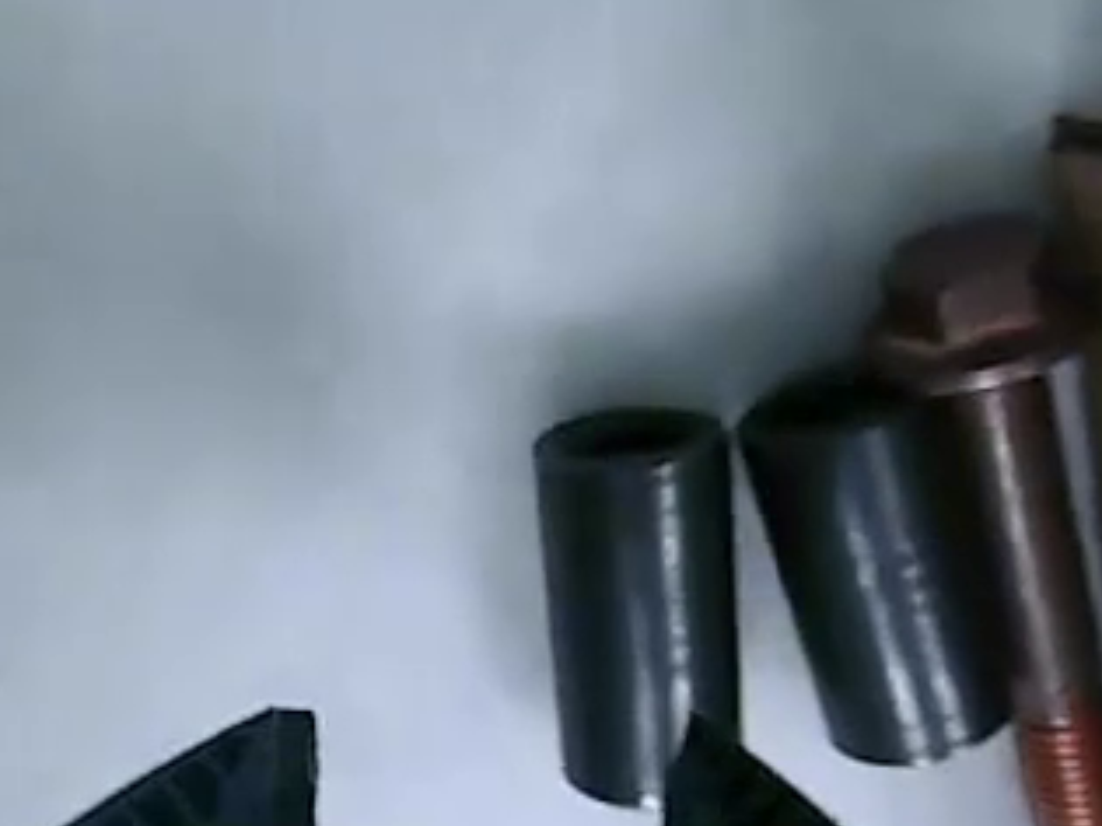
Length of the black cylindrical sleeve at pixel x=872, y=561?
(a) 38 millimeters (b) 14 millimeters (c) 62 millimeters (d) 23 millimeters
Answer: a
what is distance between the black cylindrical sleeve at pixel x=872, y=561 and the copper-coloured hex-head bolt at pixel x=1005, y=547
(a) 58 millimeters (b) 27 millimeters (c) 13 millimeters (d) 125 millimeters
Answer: c
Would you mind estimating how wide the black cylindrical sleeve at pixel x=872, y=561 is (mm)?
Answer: 18 millimeters
